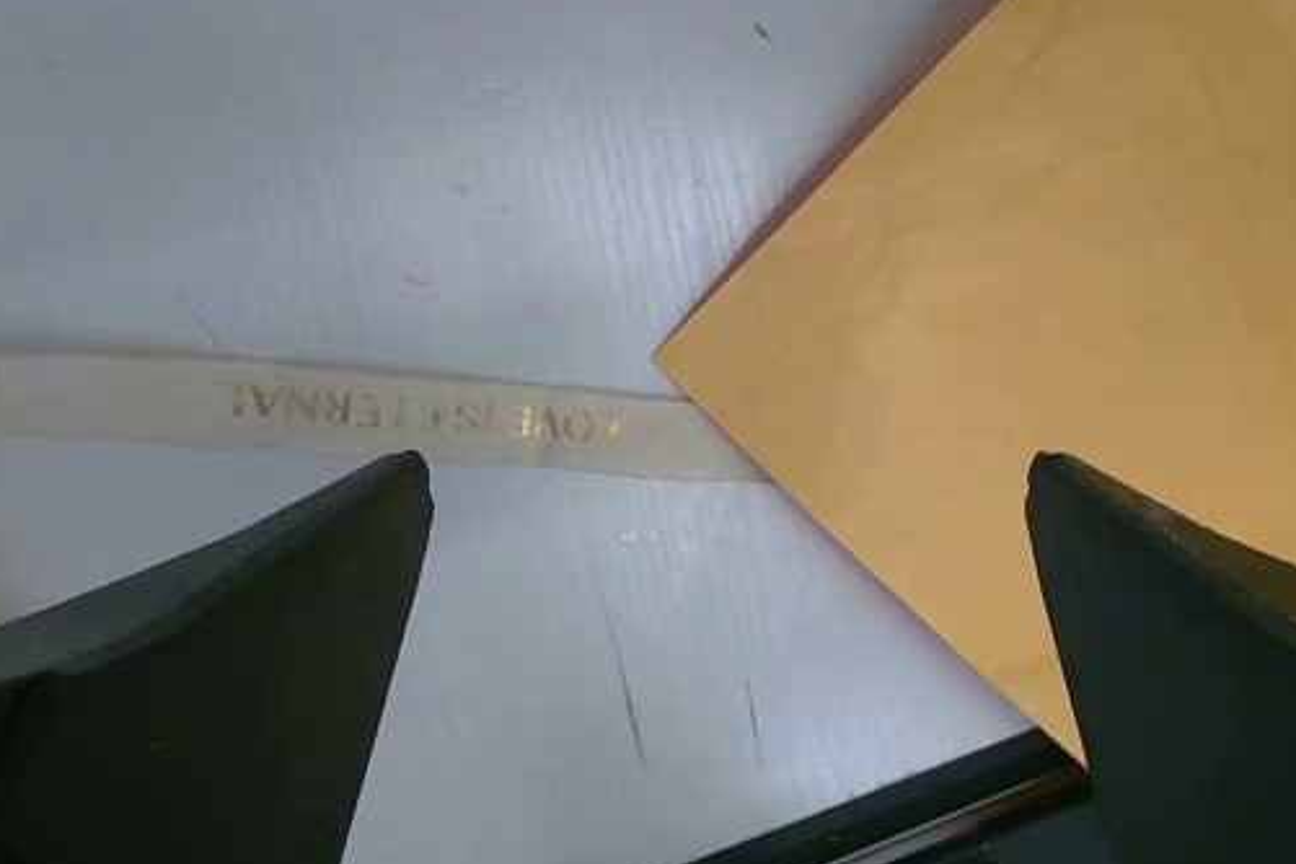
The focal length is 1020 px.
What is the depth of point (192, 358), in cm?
27.1
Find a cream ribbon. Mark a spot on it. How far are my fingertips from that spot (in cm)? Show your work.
Where the fingertips would meet: pixel (722, 477), depth ≈ 14.9 cm
Cream ribbon: pixel (197, 402), depth ≈ 27.2 cm
Forward = object depth - fingertip depth = 27.2 - 14.9 = 12.3 cm
Right of the fingertips ≈ -14.3 cm
Down from the fingertips ≈ -0.6 cm
Total distance = √(forward² + right² + down²) = √(12.3² + (-14.3)² + (-0.6)²) = 18.9 cm
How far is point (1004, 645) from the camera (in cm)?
36.3
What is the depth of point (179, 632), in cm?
8.3
